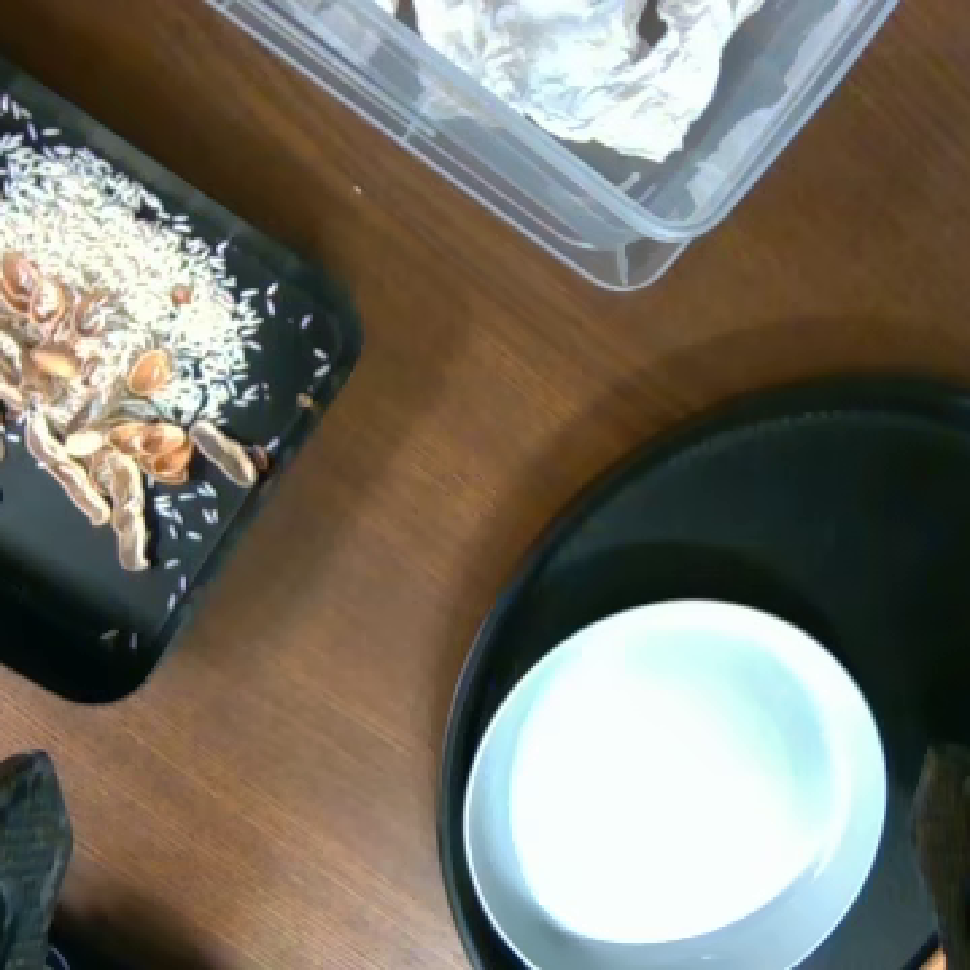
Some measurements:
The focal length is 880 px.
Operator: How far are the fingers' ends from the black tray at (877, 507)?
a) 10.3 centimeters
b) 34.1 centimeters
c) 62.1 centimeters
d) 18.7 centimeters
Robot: b)
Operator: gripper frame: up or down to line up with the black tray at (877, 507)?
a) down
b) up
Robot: a)
